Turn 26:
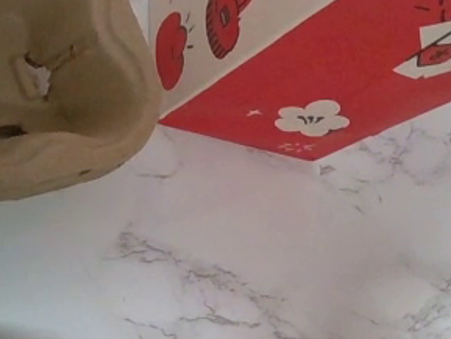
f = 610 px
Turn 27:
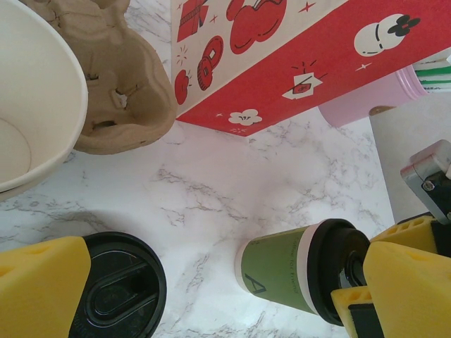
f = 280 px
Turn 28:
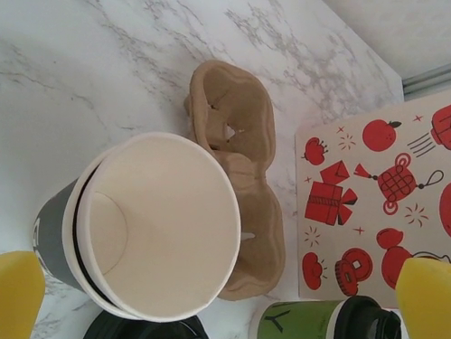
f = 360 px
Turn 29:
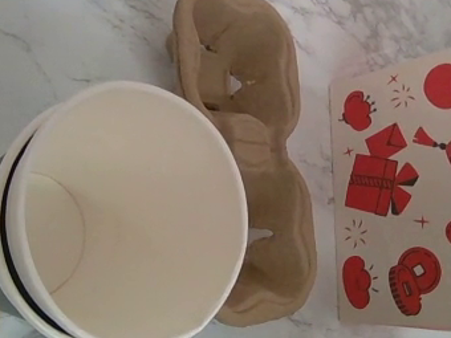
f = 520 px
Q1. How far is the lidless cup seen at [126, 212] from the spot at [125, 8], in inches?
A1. Best guess: 6.1 inches.

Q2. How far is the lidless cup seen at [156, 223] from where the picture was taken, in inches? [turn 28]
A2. Close to 9.4 inches.

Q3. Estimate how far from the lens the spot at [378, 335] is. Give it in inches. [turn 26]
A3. 14.1 inches or so.

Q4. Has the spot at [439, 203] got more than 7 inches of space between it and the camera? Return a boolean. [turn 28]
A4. True

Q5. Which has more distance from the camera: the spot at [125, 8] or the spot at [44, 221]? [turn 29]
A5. My answer is the spot at [125, 8].

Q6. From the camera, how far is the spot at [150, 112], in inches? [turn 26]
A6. The spot at [150, 112] sits about 9.7 inches away.

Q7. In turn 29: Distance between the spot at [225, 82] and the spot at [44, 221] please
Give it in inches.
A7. roughly 6.8 inches

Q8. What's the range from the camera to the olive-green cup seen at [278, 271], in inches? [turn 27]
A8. Roughly 9.7 inches.

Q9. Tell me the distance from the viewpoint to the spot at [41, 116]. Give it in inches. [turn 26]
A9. The camera is 10.4 inches from the spot at [41, 116].

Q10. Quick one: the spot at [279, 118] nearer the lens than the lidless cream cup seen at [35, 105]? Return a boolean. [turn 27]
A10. False

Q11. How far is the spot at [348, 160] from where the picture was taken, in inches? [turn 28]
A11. Maybe 16.3 inches.

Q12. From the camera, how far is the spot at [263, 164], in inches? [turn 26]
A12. Around 13.6 inches.

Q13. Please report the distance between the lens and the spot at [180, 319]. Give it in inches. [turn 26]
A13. 11.2 inches or so.

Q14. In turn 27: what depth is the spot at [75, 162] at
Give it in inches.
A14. 9.1 inches.

